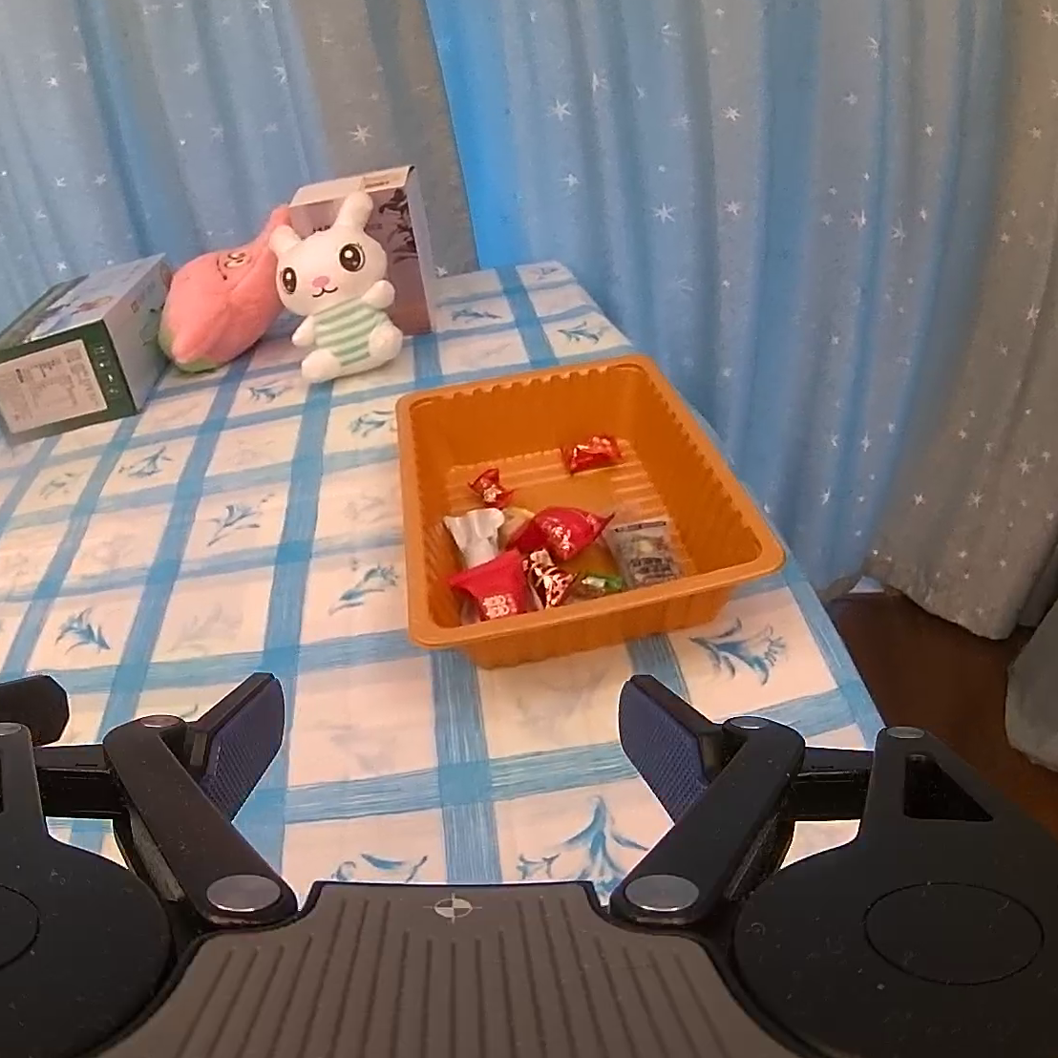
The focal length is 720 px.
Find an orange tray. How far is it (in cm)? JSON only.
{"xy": [731, 487], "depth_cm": 43.1}
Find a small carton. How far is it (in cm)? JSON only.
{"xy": [402, 239], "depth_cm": 75.1}
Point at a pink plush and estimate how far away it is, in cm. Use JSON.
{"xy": [221, 315], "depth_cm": 78.7}
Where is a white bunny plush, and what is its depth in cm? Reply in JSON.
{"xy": [335, 301], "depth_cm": 71.6}
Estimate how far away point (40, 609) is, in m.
0.543
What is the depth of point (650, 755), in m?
0.112
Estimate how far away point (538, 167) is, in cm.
90.2
